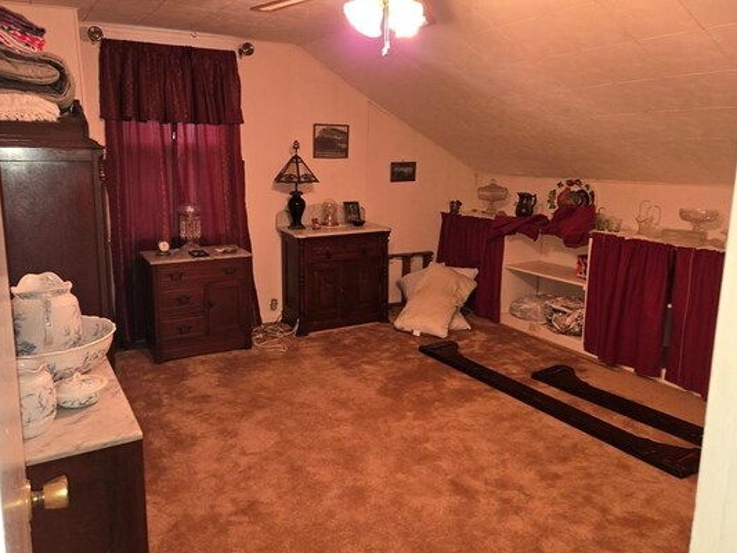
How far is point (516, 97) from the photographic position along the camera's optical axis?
3802 mm

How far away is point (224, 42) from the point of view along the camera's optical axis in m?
4.34

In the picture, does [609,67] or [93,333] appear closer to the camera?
[93,333]

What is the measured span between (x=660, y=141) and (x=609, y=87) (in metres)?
0.61

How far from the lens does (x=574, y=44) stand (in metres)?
2.98

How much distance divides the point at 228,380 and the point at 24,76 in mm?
2387

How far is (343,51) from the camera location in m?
4.38

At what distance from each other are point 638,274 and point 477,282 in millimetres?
1559

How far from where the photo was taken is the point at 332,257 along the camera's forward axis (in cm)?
470

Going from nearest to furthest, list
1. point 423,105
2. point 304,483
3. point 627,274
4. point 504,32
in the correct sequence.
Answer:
point 304,483 < point 504,32 < point 627,274 < point 423,105

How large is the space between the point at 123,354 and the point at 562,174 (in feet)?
12.3

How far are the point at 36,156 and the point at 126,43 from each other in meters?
2.63

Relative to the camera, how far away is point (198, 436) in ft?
10.0

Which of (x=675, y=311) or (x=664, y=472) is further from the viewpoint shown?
(x=675, y=311)

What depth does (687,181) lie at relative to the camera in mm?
3897

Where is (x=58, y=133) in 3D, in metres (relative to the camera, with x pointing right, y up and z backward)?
(-1.00, 0.46, -1.80)

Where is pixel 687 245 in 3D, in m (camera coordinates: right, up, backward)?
(1.99, 0.20, -3.61)

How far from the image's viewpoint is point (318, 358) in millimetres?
4173

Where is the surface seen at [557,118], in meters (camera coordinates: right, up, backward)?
(1.27, 1.06, -3.84)

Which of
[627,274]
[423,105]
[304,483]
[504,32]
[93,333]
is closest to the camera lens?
[93,333]

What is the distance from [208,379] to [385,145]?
2702 millimetres

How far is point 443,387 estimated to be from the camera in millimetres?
3689
